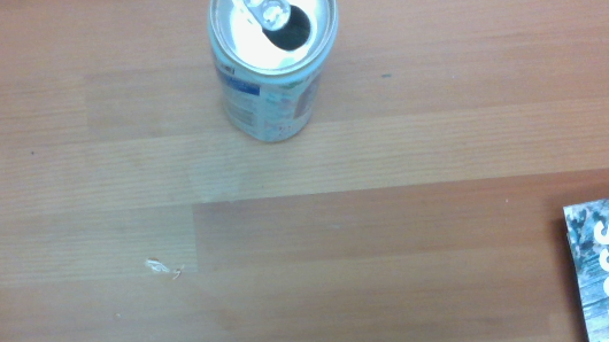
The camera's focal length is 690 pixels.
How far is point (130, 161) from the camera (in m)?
0.433
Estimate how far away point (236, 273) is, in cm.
43.0
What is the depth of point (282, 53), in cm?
30.1
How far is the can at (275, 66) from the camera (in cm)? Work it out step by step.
Real span ≈ 4.8 cm
Edges: (215, 66), (322, 66)
Apparent span = 322 - 215 = 107 px
Distance = focal length × real span / apparent span = 690 × 4.8 / 107 = 31.0 cm
